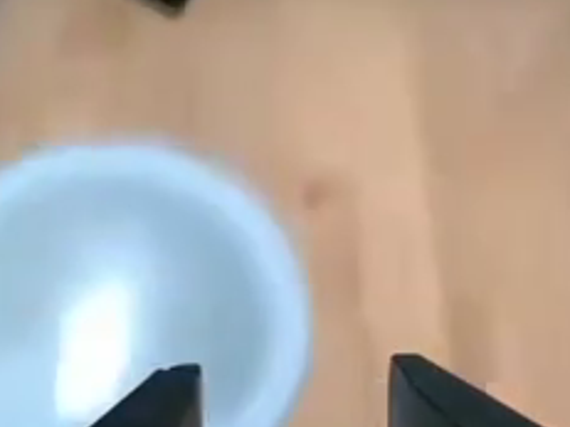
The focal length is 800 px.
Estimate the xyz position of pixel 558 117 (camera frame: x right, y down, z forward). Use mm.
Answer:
(178, -63, 543)

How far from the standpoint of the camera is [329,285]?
0.449 m

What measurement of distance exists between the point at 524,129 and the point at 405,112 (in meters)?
0.078

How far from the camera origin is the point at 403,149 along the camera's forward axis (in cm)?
50.7

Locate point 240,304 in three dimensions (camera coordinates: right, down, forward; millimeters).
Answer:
(-12, 23, 203)

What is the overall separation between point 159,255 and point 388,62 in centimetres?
36.6

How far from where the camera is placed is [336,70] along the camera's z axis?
52.8 cm

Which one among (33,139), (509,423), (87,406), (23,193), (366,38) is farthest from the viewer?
(366,38)

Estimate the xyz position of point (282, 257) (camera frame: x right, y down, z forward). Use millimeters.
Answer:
(-1, 12, 211)

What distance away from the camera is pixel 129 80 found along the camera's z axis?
494 millimetres

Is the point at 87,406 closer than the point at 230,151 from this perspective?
Yes

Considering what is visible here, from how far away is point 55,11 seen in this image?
1.674 ft

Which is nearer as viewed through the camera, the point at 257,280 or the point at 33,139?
the point at 257,280

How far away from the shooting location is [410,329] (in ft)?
1.457

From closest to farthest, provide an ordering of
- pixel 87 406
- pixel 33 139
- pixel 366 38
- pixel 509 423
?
pixel 509 423 → pixel 87 406 → pixel 33 139 → pixel 366 38

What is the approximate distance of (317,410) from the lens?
0.411 meters

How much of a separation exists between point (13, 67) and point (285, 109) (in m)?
0.170

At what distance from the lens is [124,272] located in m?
0.202

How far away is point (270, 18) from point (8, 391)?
15.88 inches

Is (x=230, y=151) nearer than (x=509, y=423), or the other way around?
(x=509, y=423)

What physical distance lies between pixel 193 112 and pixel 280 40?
8.5 cm

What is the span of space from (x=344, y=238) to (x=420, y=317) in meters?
0.062

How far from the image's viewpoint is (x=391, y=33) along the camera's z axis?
1.817ft
